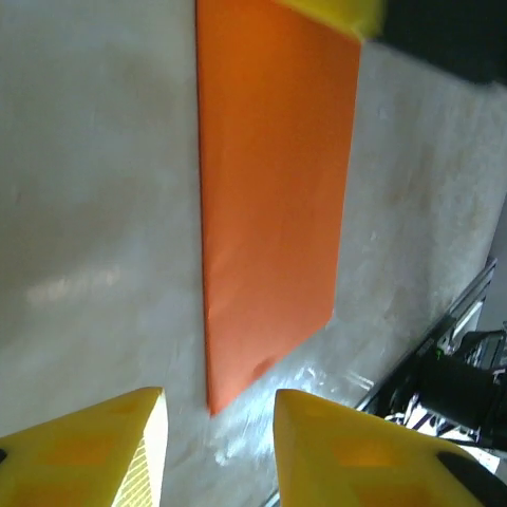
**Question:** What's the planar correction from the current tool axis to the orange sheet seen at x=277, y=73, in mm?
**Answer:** I'd say 20 millimeters right and 66 millimeters up.

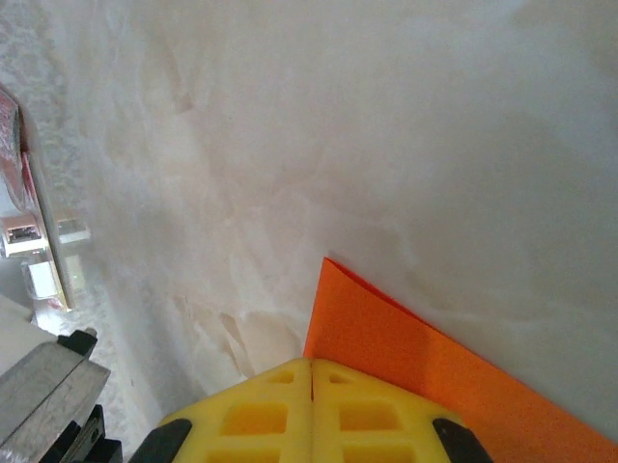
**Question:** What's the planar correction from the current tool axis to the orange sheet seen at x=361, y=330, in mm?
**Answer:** I'd say 10 millimeters right and 20 millimeters up.

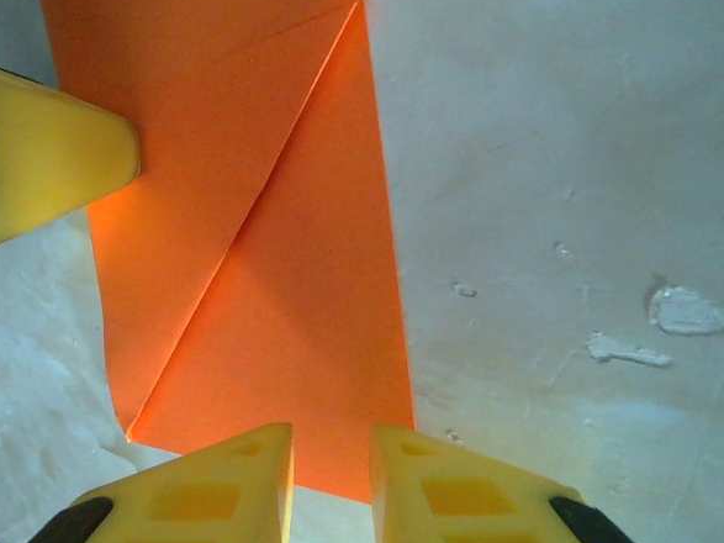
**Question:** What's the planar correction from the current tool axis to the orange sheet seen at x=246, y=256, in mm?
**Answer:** I'd say 19 millimeters left and 26 millimeters up.

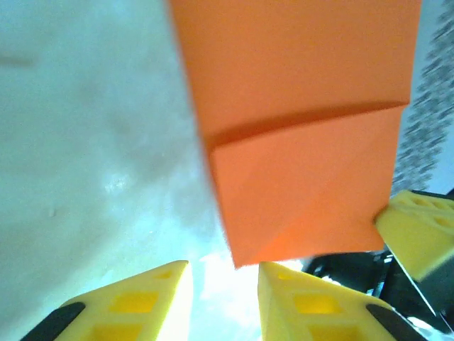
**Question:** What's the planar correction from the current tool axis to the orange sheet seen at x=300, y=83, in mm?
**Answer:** I'd say 32 millimeters right and 54 millimeters up.

